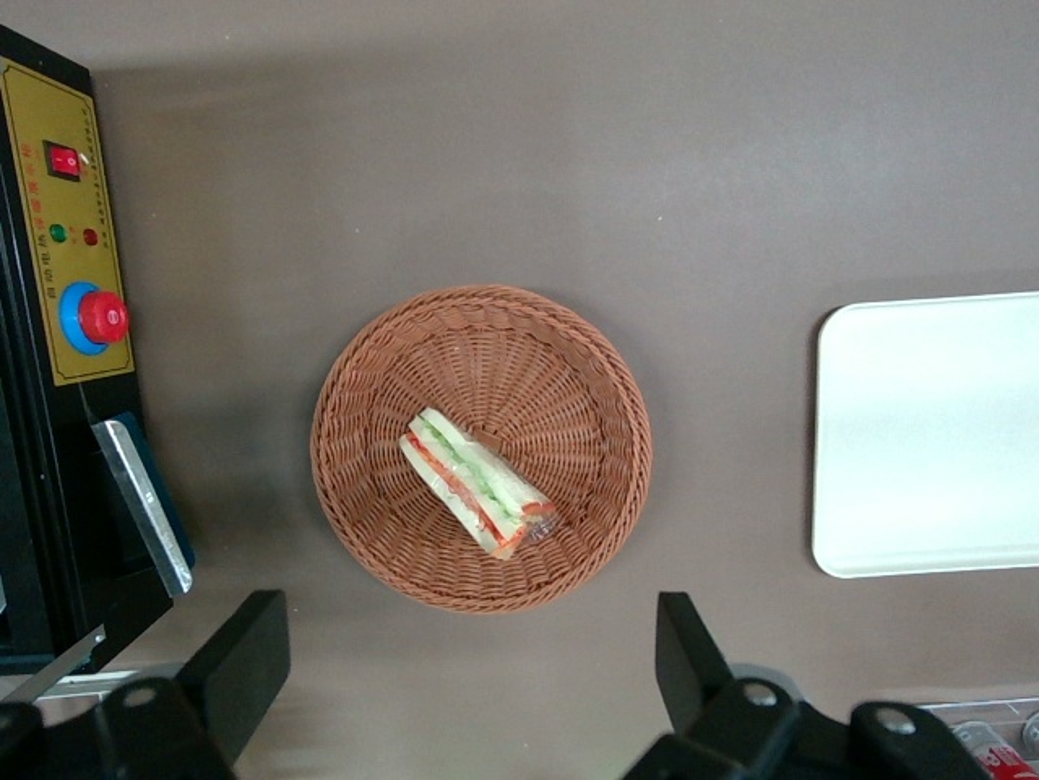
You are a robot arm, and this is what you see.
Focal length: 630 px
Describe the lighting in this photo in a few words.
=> Fairly even, with soft shadows
depth from camera for the round brown wicker basket at (489, 325)
Report lengths in metres. Return JSON.
=> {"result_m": 0.556}
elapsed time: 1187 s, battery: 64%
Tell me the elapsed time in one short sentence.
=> The elapsed time is 1187 s.
0.07 m: is the red button at (106, 317) wider than that? Return JSON.
=> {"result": false}
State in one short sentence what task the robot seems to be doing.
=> The robot seems to be handling food, perhaps about to pick up the sandwich.
Say which is more distant from the camera: the cream tray at (934, 441) or the red button at (106, 317). Return JSON.
=> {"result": "cream tray"}
I'm curious how wide the round brown wicker basket at (489, 325) is. Report lengths in metres. Return JSON.
=> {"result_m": 0.293}
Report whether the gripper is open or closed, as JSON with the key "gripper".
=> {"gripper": "open"}
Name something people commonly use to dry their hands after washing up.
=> A towel
